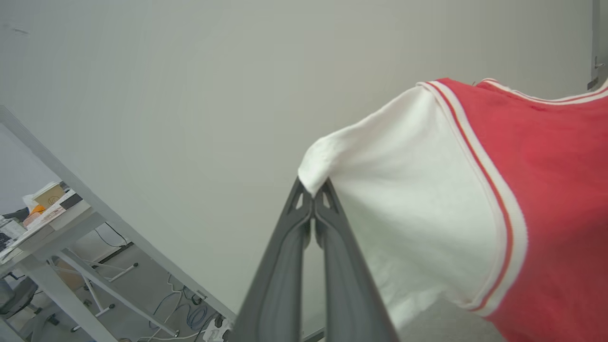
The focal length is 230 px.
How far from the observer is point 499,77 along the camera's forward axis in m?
0.484

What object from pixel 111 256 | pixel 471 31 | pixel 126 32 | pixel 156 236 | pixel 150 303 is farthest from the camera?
pixel 111 256

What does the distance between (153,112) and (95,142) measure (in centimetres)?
11.8

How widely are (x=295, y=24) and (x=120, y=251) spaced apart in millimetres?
2949

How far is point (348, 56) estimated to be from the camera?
0.415 m

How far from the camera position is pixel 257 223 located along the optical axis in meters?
0.522

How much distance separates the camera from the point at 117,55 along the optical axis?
1.156ft

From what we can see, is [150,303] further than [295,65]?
Yes

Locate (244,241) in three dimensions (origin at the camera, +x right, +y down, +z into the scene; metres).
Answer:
(-0.136, 0.179, 0.535)

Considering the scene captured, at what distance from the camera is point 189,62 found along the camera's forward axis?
0.376 m

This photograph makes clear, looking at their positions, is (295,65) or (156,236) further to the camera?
(156,236)

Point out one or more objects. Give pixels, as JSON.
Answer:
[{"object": "cluttered desk", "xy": [43, 209]}]

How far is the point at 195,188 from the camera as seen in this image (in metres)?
0.466

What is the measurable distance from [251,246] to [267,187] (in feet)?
0.530

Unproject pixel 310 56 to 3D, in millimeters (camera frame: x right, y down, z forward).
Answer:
(13, -189, 404)

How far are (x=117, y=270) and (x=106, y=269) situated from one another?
0.862 ft

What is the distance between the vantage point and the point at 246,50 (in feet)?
1.257

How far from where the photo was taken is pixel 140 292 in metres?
1.604
